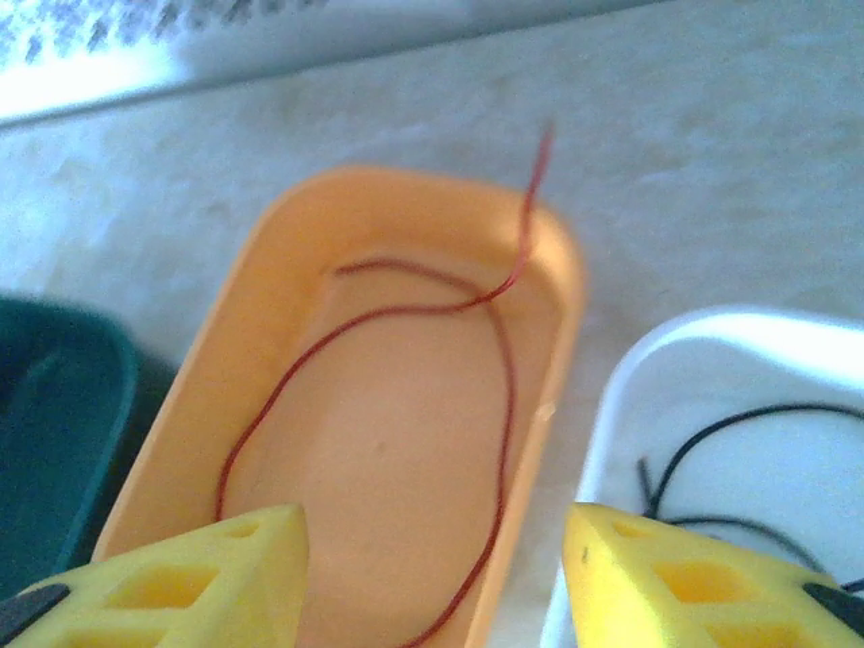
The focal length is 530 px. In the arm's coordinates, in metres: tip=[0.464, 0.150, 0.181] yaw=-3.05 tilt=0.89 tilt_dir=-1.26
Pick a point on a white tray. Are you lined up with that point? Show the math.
White tray: at (635, 392)
Spot straight below the gripper: (512, 544)
Error right in the image ≈ 0.049 m
Error up in the image ≈ 0.054 m
Image right, in the arm's axes = (cos(yaw), sin(yaw)) = (cos(-3.05), sin(-3.05)) = (-0.996, -0.091)
Image up, in the arm's axes = (-sin(yaw), cos(yaw)) = (0.091, -0.996)
Move = error right * image right + error up * image up = 0.049 * (-0.996, -0.091) + 0.054 * (0.091, -0.996) = (-0.044, -0.058) m
Goal = tip + move = (0.464, 0.150) + (-0.044, -0.058) = (0.420, 0.092) m
Distance to move = sqrt((-0.044)^2 + (-0.058)^2) = 0.073 m
Lined up (within 0.02 m)? 0.073 >= 0.02, so no
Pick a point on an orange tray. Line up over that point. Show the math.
Orange tray: at (380, 461)
Spot straight below the gripper: (512, 544)
Error right in the image ≈ -0.071 m
Error up in the image ≈ 0.042 m
Image right, in the arm's axes = (cos(yaw), sin(yaw)) = (cos(-3.05), sin(-3.05)) = (-0.996, -0.091)
Image up, in the arm's axes = (-sin(yaw), cos(yaw)) = (0.091, -0.996)
Move = error right * image right + error up * image up = -0.071 * (-0.996, -0.091) + 0.042 * (0.091, -0.996) = (0.075, -0.035) m
Goal = tip + move = (0.464, 0.150) + (0.075, -0.035) = (0.539, 0.115) m
Distance to move = sqrt(0.075^2 + (-0.035)^2) = 0.083 m
Lined up to begin with (within 0.02 m)? 0.083 >= 0.02, so no
